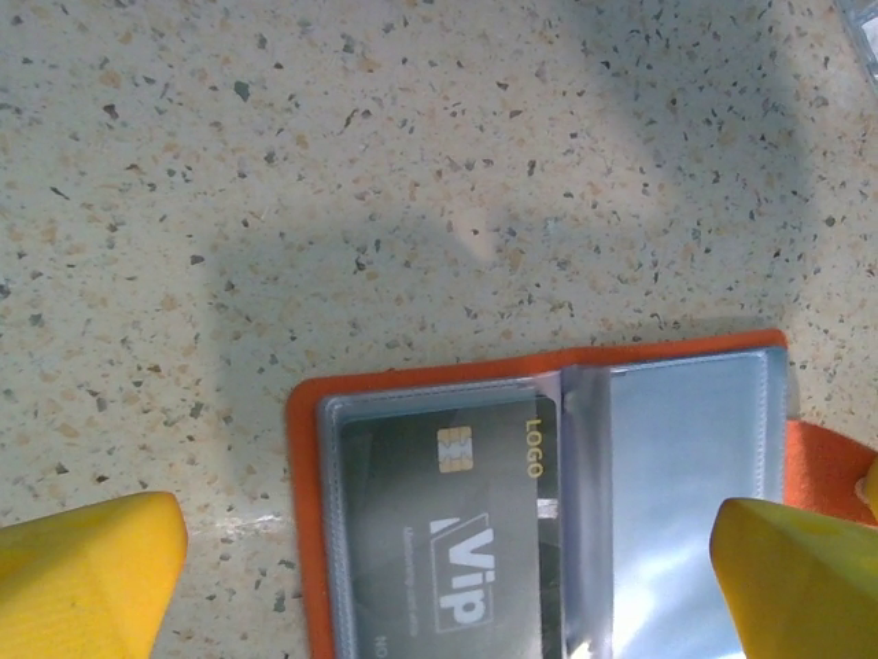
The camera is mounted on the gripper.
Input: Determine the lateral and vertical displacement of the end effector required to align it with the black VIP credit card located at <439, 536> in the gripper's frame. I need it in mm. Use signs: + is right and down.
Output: (-2, 34)
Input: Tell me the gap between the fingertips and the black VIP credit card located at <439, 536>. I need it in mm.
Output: 44
